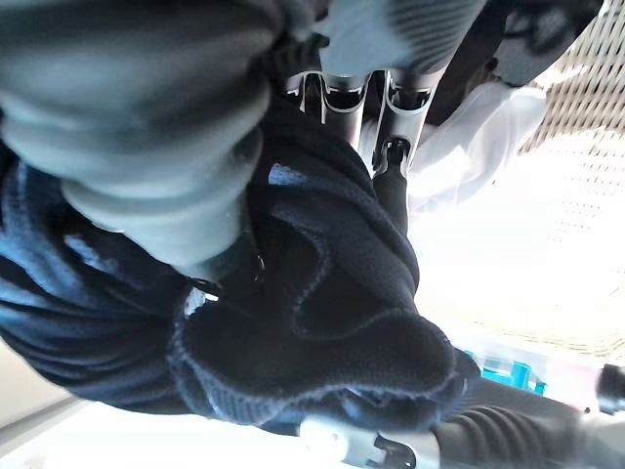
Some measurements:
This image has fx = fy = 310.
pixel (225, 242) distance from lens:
2.4 inches.
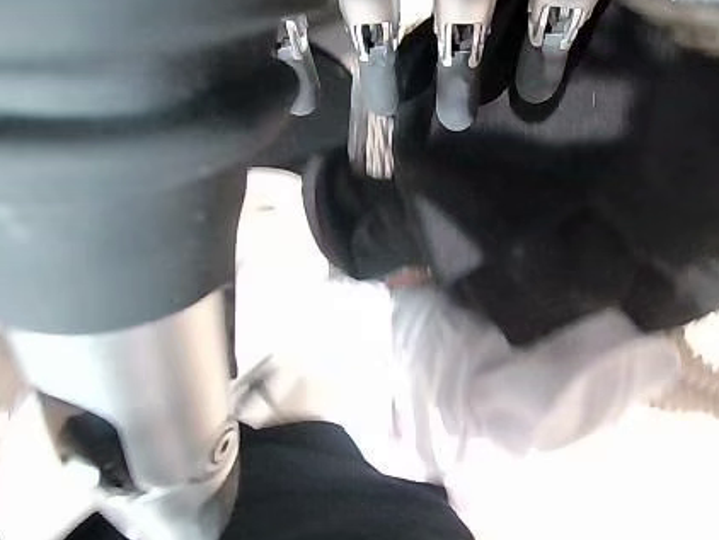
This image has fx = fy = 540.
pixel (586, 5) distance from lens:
4.5 inches.
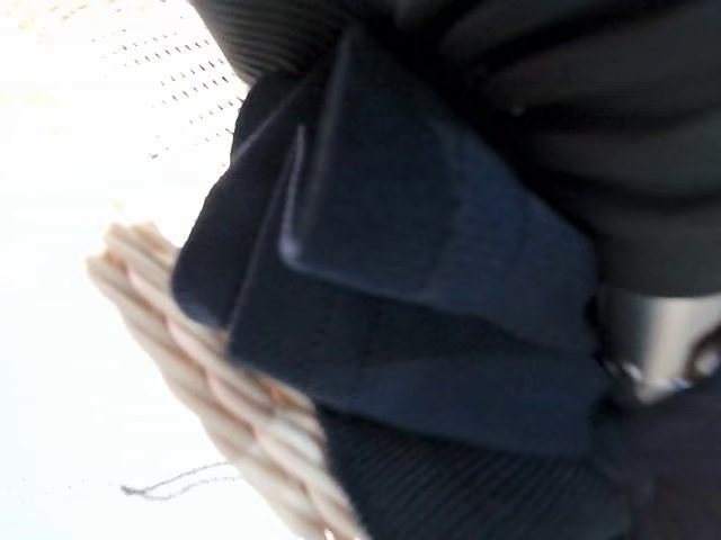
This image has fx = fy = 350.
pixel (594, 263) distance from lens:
2.5 inches.
